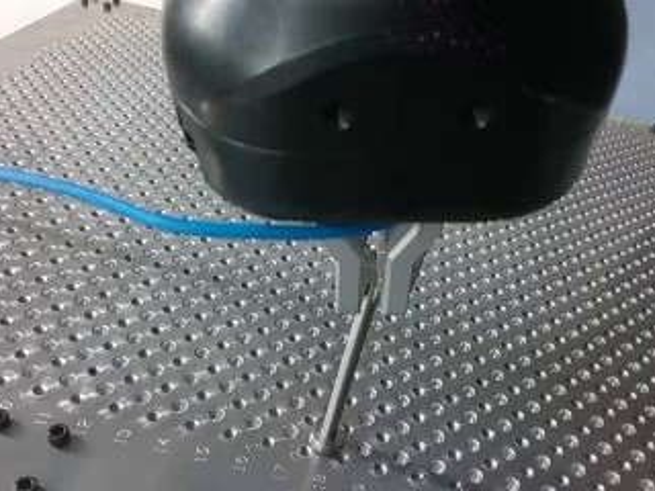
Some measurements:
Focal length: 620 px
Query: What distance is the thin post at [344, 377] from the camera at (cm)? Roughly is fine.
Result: In this image, the depth of the thin post at [344, 377] is roughly 30 centimeters.
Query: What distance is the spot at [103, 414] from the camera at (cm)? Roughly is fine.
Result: In this image, the depth of the spot at [103, 414] is roughly 31 centimeters.
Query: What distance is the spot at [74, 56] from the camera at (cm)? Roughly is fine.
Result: In this image, the depth of the spot at [74, 56] is roughly 67 centimeters.
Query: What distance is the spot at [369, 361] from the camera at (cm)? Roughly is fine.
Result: In this image, the depth of the spot at [369, 361] is roughly 38 centimeters.
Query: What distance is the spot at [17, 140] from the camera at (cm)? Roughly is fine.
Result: In this image, the depth of the spot at [17, 140] is roughly 51 centimeters.
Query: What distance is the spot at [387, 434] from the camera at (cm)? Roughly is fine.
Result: In this image, the depth of the spot at [387, 434] is roughly 34 centimeters.
